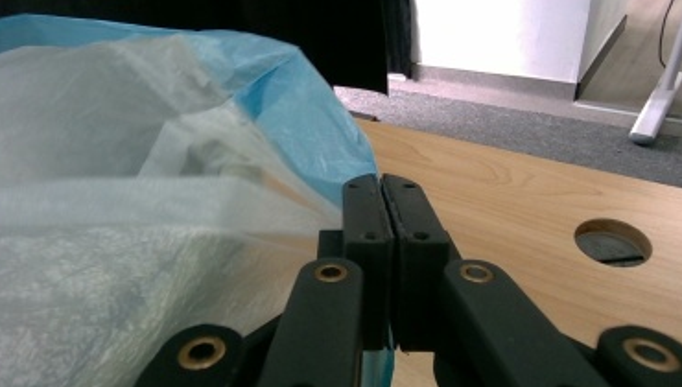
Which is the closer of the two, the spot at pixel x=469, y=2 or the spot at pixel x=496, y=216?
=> the spot at pixel x=496, y=216
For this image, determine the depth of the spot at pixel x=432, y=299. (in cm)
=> 7.9 cm
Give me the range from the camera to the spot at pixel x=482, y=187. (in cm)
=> 37.2 cm
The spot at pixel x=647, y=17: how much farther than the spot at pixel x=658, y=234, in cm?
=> 168.2 cm
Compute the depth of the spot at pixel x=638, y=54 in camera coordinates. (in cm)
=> 172.4 cm
